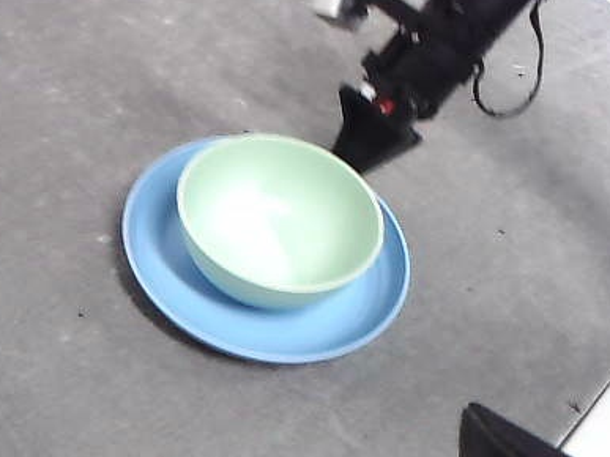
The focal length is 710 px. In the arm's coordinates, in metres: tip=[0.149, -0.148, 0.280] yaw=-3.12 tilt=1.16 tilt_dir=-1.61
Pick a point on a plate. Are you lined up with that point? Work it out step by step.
Plate: pixel (172, 278)
Going straight down, the gripper lands: below the image
Gap right in the image ~ 0.003 m
Gap up in the image ~ 0.267 m
Image right, in the arm's axes = (cos(yaw), sin(yaw)) = (cos(-3.12), sin(-3.12)) = (-1.000, -0.022)
Image up, in the arm's axes = (-sin(yaw), cos(yaw)) = (0.022, -1.000)
Move = gap right * image right + gap up * image up = 0.003 * (-1.000, -0.022) + 0.267 * (0.022, -1.000) = (0.003, -0.267) m
Target = tip + move = (0.149, -0.148) + (0.003, -0.267) = (0.152, -0.415) m
Distance to move = sqrt(0.003**2 + (-0.267)**2) = 0.267 m
Lined up (within 0.02 m)? 0.267 >= 0.02, so no
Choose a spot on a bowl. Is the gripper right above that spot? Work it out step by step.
Bowl: pixel (281, 218)
Going straight down, the gripper lands: below the image
Gap right in the image ~ 0.081 m
Gap up in the image ~ 0.333 m
Image right, in the arm's axes = (cos(yaw), sin(yaw)) = (cos(-3.12), sin(-3.12)) = (-1.000, -0.022)
Image up, in the arm's axes = (-sin(yaw), cos(yaw)) = (0.022, -1.000)
Move = gap right * image right + gap up * image up = 0.081 * (-1.000, -0.022) + 0.333 * (0.022, -1.000) = (-0.074, -0.335) m
Target = tip + move = (0.149, -0.148) + (-0.074, -0.335) = (0.075, -0.483) m
Distance to move = sqrt((-0.074)**2 + (-0.335)**2) = 0.343 m
Lined up (within 0.02 m)? 0.343 >= 0.02, so no
